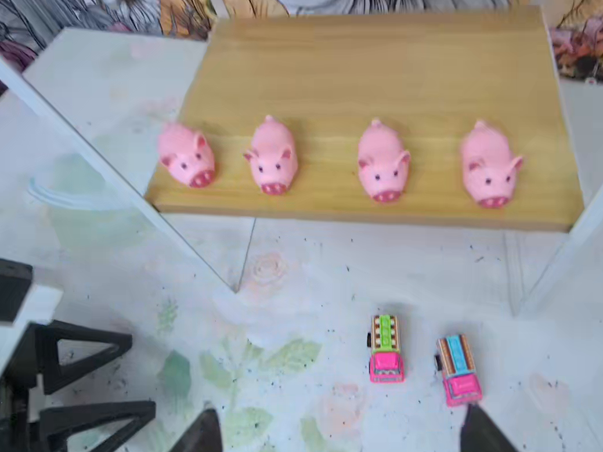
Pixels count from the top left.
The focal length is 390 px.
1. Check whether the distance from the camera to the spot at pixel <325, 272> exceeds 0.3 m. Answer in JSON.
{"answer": true}
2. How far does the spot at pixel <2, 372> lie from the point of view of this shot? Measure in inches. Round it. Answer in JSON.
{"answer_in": 12}
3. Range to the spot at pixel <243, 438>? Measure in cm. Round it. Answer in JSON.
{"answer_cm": 36}
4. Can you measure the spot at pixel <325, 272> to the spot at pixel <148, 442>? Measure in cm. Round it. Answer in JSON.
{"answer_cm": 21}
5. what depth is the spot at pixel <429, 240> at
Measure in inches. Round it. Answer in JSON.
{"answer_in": 16}
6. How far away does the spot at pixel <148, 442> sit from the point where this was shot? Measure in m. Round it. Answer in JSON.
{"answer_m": 0.37}
